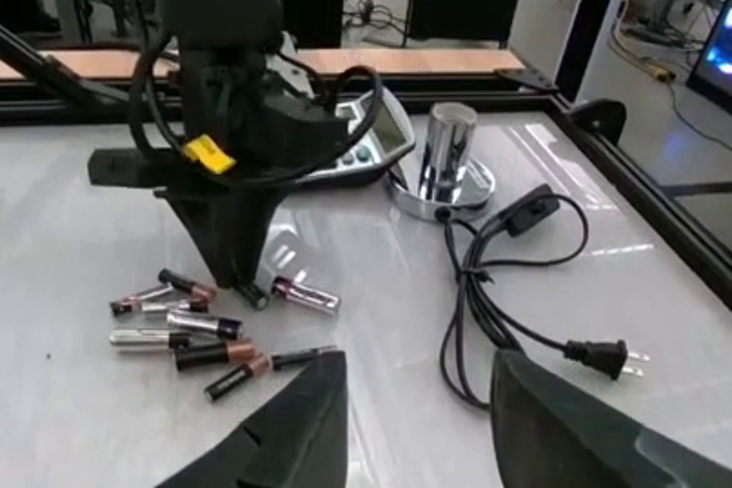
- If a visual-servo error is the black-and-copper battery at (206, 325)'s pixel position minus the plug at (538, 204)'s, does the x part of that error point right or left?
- left
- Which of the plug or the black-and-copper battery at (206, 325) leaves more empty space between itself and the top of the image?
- the black-and-copper battery
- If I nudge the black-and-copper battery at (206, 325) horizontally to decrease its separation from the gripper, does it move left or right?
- right
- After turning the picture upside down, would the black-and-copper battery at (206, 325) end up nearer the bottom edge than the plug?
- no
